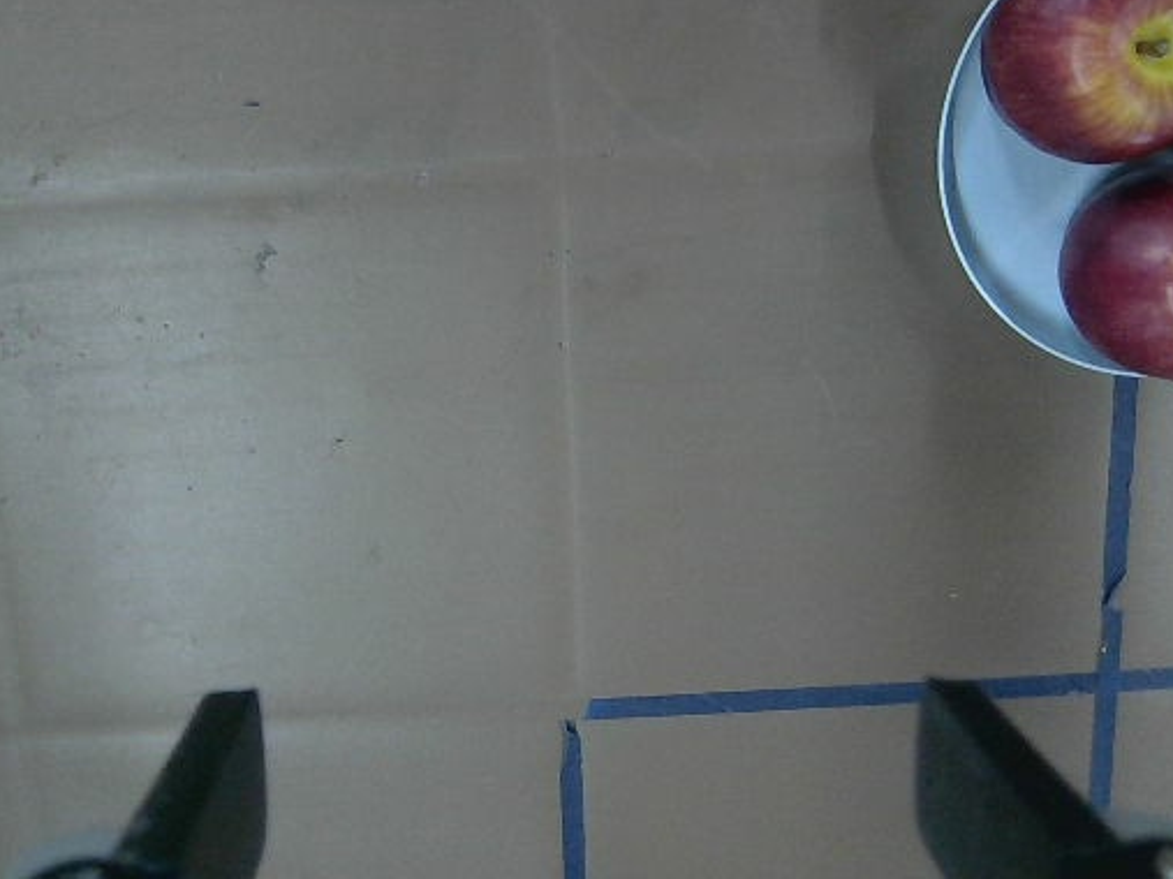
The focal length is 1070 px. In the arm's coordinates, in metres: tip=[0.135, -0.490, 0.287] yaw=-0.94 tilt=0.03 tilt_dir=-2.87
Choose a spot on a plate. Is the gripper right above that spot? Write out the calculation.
Plate: at (1012, 197)
Going straight down, the gripper lands at: (543, 378)
Gap right in the image ≈ 0.189 m
Gap up in the image ≈ 0.072 m
Image right, in the arm's axes = (cos(yaw), sin(yaw)) = (cos(-0.94), sin(-0.94)) = (0.590, -0.808)
Image up, in the arm's axes = (-sin(yaw), cos(yaw)) = (0.808, 0.590)
Move = gap right * image right + gap up * image up = 0.189 * (0.590, -0.808) + 0.072 * (0.808, 0.590) = (0.170, -0.110) m
New position = tip + move = (0.135, -0.490) + (0.170, -0.110) = (0.305, -0.600) m
Distance to move = sqrt(0.170^2 + (-0.110)^2) = 0.202 m
Lined up (within 0.02 m)? 0.202 >= 0.02, so no
